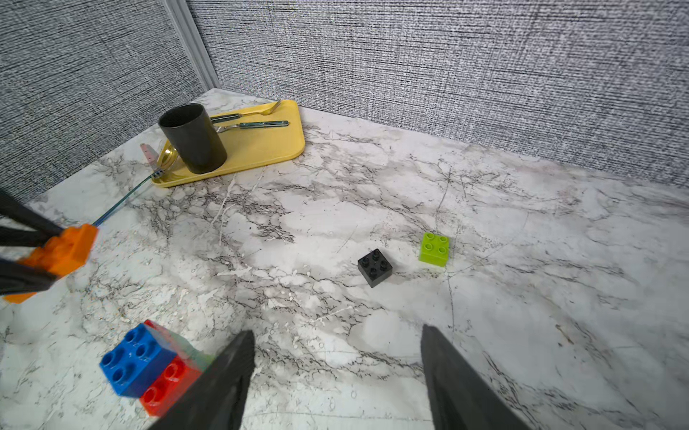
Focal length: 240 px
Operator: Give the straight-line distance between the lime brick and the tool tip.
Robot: About 24.9 cm straight-line.
